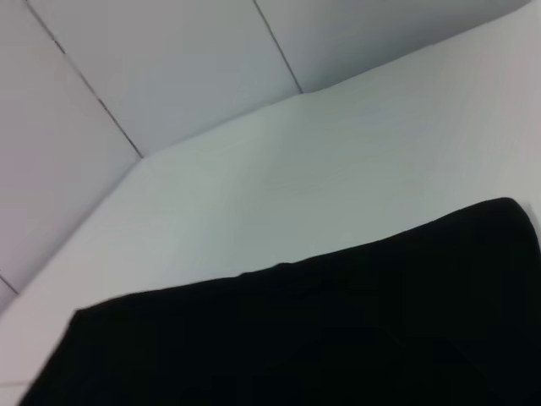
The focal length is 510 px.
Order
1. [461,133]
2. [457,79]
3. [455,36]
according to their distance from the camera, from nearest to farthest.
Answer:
1. [461,133]
2. [457,79]
3. [455,36]

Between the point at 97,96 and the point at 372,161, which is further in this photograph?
the point at 97,96

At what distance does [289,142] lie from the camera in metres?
0.79

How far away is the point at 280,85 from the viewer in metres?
0.94

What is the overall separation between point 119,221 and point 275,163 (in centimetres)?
32.0

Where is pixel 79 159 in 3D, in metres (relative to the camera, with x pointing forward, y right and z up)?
(1.001, -0.380, 0.086)

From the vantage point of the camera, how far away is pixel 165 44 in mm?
940

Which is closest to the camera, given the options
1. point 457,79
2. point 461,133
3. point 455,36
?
point 461,133

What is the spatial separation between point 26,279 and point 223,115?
18.14 inches

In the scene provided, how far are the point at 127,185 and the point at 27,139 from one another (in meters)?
0.20

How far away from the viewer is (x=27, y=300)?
2.628 feet

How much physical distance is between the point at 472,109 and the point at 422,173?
0.389ft

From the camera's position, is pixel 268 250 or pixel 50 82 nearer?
pixel 268 250

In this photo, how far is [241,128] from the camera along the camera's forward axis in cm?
96.7

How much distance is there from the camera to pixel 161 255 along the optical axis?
0.69m

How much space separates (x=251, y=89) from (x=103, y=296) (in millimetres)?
473

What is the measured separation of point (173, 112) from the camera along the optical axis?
103.4 cm

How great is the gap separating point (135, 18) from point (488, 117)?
64.8 centimetres

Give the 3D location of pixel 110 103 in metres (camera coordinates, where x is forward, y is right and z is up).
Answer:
(1.056, -0.339, 0.205)

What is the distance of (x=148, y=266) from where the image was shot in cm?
68.4

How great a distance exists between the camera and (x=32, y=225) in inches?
35.62

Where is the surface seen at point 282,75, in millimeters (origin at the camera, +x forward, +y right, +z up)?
(923, 13, 231)

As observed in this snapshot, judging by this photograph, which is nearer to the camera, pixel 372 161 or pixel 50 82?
pixel 372 161
